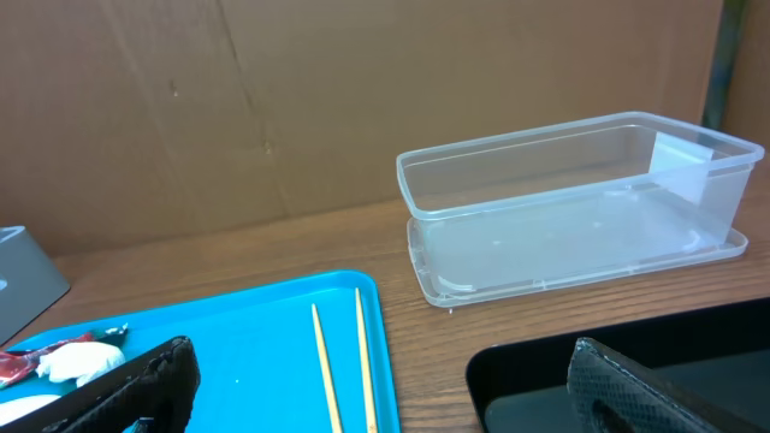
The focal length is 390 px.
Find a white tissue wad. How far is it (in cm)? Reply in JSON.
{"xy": [78, 361], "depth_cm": 35.0}
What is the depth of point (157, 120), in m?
0.566
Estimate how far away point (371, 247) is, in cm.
51.7
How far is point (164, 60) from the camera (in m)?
0.529
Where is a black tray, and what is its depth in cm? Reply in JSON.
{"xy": [704, 344], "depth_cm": 27.4}
